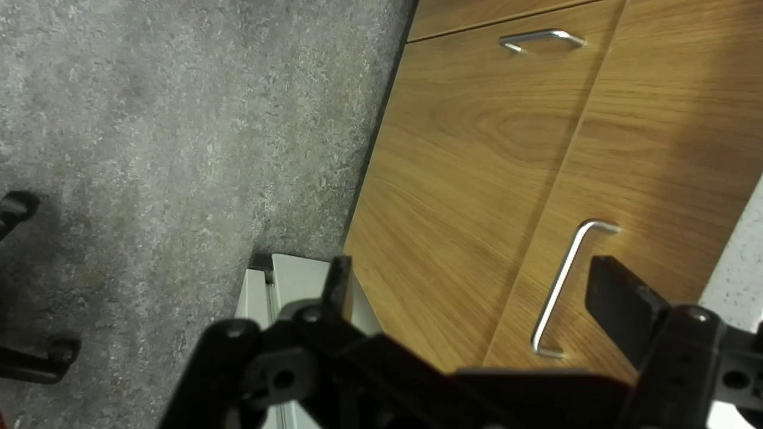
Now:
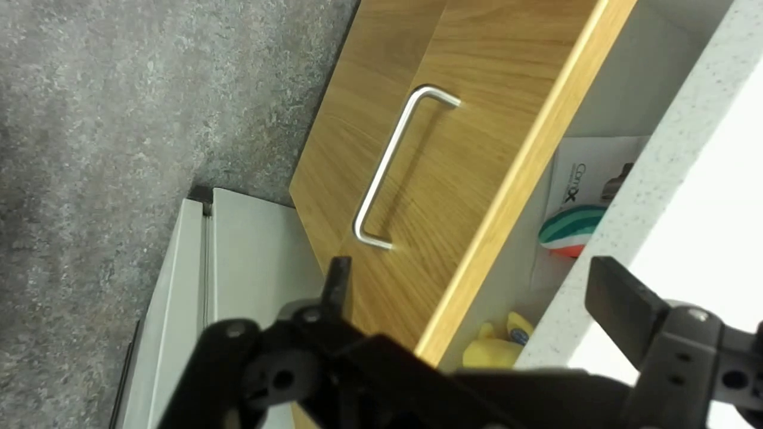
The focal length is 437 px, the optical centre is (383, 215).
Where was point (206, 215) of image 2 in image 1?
[268, 283]
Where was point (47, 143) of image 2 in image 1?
[123, 228]
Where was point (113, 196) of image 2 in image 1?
[182, 271]
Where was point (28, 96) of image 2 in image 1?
[106, 188]
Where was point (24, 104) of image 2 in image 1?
[103, 196]
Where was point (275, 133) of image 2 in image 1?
[326, 196]
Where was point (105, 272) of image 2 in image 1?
[177, 343]
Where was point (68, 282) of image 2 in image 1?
[144, 355]
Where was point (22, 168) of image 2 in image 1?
[102, 253]
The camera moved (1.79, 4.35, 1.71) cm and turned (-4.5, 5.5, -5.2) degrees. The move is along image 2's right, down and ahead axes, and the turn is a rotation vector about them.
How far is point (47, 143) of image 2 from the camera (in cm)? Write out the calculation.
Same point in image 1: (123, 228)
Lens distortion: small
Corrected for the turn = (123, 228) rotated by (4.5, -5.5, 5.2) degrees = (63, 166)
Disparity in y = 166 - 143 = 23 px
Pixels from centre = 166 - 215 = -49 px
Depth = (focal length × move down - pixels from centre × move ahead) / disparity = (437 × 4.35 - (-49) × 1.71) / 23 = (1900.95 - (-83.79)) / 23 = 1984.74 / 23 = 86.3 cm
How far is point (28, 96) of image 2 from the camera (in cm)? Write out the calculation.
Same point in image 1: (106, 188)
Lens distortion: small
Corrected for the turn = (106, 188) rotated by (4.5, -5.5, 5.2) degrees = (45, 121)
Disparity in y = 121 - 96 = 25 px
Pixels from centre = 121 - 215 = -94 px
Depth = (focal length × move down - pixels from centre × move ahead) / disparity = (437 × 4.35 - (-94) × 1.71) / 25 = (1900.95 - (-160.74)) / 25 = 2061.69 / 25 = 82.5 cm
